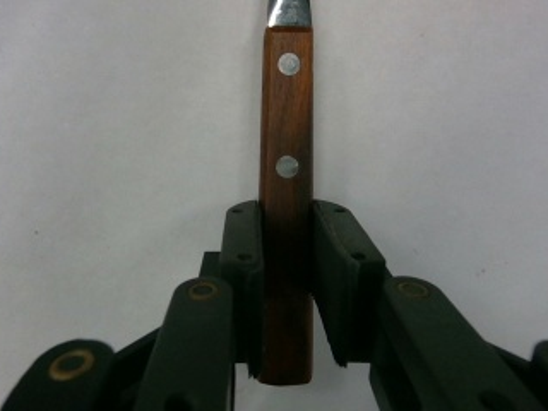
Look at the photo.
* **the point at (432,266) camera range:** 11.3 cm
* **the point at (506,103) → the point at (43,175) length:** 13.7 cm
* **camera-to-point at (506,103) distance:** 11.1 cm
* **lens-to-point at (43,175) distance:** 10.5 cm
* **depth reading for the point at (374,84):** 10.9 cm
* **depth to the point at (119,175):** 10.7 cm
